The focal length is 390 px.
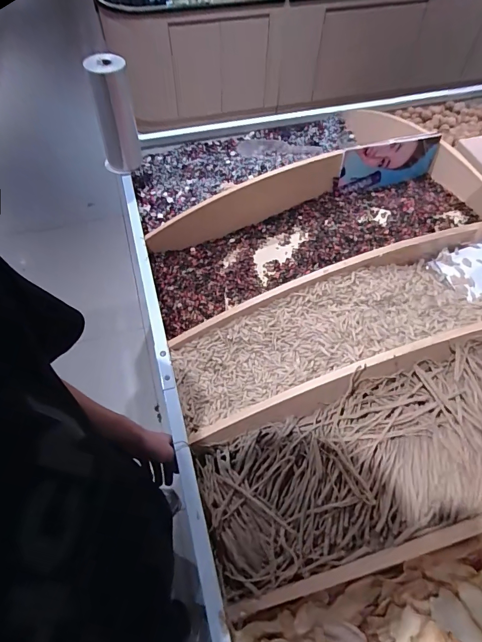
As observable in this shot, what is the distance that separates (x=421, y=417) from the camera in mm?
619

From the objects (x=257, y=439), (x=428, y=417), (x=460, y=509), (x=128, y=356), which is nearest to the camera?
(x=460, y=509)

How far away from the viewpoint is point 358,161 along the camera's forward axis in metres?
0.89

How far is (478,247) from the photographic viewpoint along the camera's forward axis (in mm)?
760

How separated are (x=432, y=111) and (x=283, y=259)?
1.01 meters

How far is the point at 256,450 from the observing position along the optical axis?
0.68 metres

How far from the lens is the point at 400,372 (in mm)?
649

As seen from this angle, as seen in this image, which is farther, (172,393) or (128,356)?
(128,356)

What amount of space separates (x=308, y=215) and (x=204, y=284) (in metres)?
0.30

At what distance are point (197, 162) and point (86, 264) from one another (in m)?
1.00

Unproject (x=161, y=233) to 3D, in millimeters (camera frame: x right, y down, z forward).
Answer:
(-203, -224, 990)

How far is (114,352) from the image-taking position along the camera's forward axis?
5.735 ft

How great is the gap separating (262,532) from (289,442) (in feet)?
0.48

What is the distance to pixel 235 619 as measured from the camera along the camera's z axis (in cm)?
55.5

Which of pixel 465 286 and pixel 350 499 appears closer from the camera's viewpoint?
pixel 350 499

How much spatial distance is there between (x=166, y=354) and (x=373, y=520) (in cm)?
46.1

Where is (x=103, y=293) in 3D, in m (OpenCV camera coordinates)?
(-0.652, -0.129, 1.850)

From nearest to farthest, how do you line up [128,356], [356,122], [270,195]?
[270,195] < [356,122] < [128,356]

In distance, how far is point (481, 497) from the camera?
0.56 m

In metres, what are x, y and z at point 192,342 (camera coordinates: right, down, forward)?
(-0.097, 0.042, 0.778)

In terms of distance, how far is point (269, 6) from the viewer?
218.4 centimetres

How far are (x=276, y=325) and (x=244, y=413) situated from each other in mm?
177

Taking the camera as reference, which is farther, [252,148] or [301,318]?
[252,148]
